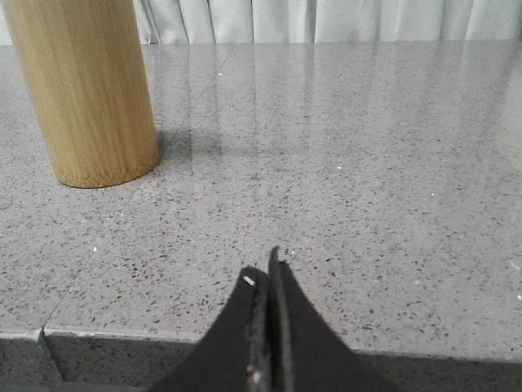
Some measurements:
Prompt: How far away from the fingertips is the bamboo holder @ [78, 48]? Roughly is fine.
Response: Around 209 millimetres.

